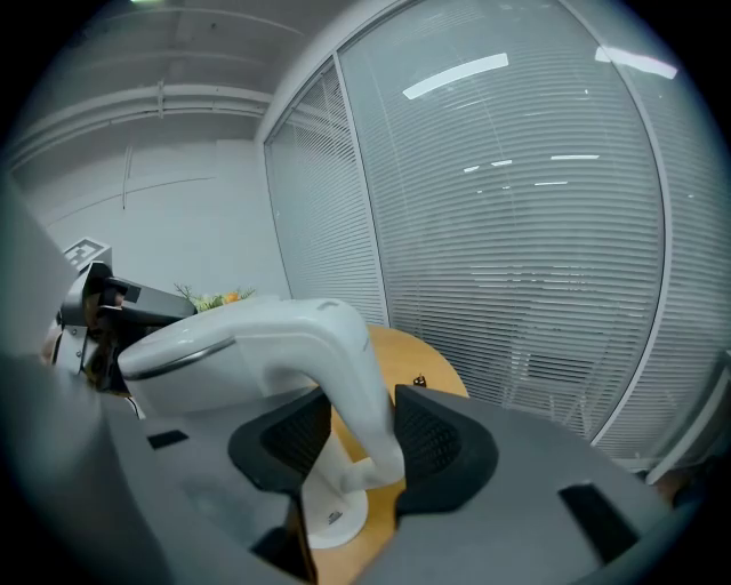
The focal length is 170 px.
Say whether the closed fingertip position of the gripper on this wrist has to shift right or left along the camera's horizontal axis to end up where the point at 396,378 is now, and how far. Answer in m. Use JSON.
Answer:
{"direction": "right", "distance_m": 0.087}

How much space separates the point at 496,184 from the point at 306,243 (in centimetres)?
107.1

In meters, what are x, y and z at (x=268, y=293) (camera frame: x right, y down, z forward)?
(-0.846, 0.004, 1.382)

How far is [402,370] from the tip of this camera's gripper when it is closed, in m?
0.40

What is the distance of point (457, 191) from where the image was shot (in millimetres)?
493

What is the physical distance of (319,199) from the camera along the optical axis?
91.9 cm

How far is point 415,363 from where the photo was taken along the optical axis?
47.0 centimetres

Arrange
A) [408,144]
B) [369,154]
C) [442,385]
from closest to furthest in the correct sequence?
[442,385] → [408,144] → [369,154]

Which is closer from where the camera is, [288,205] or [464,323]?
[464,323]

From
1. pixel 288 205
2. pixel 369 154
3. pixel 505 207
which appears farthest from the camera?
pixel 288 205

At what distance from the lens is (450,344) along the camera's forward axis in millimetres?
666

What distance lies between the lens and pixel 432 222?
583mm

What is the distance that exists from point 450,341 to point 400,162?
75.0 centimetres

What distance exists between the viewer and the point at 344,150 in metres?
0.71

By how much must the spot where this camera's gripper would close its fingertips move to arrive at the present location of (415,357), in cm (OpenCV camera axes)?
(15.7, 14.5, 39.6)

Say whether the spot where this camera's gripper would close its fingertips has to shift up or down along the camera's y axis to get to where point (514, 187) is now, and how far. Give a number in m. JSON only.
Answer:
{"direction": "up", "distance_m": 0.368}

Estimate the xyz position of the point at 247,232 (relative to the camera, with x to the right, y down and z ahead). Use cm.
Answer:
(-100.8, -50.9, 125.0)

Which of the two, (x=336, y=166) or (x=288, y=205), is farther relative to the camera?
(x=288, y=205)

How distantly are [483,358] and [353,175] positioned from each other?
982 millimetres

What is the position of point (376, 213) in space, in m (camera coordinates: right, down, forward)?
(0.044, -0.352, 0.723)

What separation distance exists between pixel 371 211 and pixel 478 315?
0.61 metres

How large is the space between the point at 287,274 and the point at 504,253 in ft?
4.88

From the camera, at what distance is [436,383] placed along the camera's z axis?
37.8 cm

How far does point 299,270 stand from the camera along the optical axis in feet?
4.14

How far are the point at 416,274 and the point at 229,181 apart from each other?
5.662 ft

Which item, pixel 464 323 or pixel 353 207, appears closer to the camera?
pixel 464 323

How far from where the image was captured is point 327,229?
0.94 meters
